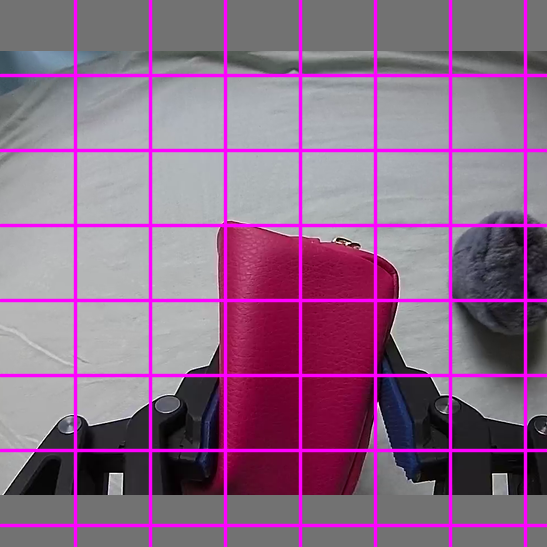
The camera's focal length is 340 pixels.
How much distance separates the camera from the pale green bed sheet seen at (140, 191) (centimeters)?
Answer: 29.0 cm.
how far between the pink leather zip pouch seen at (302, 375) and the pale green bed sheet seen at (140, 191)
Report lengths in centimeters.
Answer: 26.0 cm.
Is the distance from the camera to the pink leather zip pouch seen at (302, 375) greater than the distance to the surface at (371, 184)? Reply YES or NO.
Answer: NO.
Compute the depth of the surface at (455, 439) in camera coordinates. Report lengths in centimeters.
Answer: 6.1 cm.
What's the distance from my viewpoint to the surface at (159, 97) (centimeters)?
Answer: 35.7 cm.
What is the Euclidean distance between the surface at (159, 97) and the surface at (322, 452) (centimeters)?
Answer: 40.7 cm.
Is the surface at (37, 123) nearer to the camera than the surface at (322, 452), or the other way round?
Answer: The surface at (322, 452).
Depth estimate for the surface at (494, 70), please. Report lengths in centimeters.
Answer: 36.8 cm.
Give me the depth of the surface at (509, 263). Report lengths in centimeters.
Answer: 17.4 cm.
